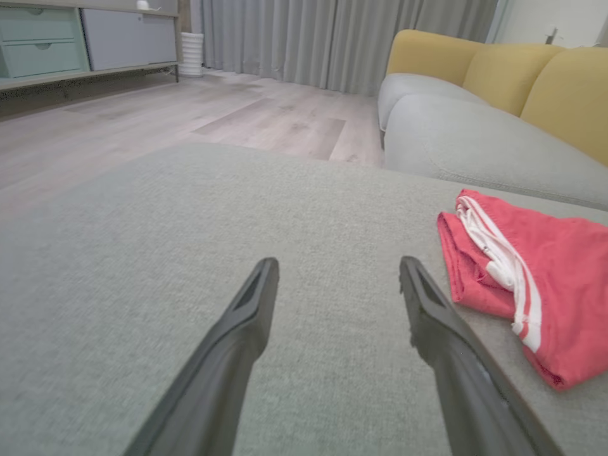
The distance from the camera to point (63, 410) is 15 cm.
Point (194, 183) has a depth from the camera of 34 cm.
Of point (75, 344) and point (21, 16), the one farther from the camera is point (21, 16).
